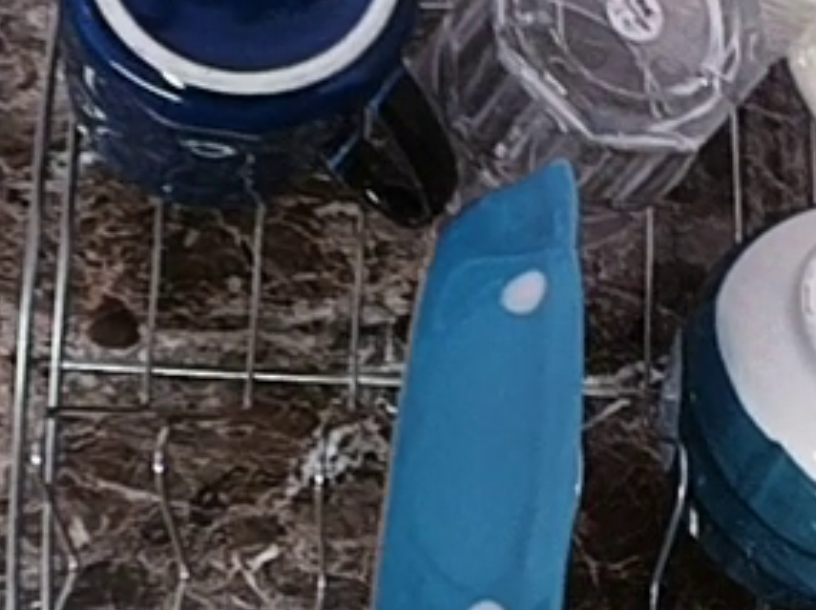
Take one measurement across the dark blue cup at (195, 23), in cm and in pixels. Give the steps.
Actual size ~ 7.7 cm
Endpoints: (65, 33), (416, 8)
Size in the image = sqrt((416 - 65)**2 + (33 - 8)**2) = 352 px
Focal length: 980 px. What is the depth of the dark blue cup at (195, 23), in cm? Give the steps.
Distance = focal length * actual size / size in the image = 980 * 7.7 / 352 = 21.4 cm
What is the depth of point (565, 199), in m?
0.16
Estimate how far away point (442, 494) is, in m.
0.12
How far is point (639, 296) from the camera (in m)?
0.31
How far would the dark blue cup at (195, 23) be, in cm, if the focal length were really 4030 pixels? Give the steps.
Distance = focal length * actual size / size in the image = 4030 * 7.7 / 352 = 88.2 cm
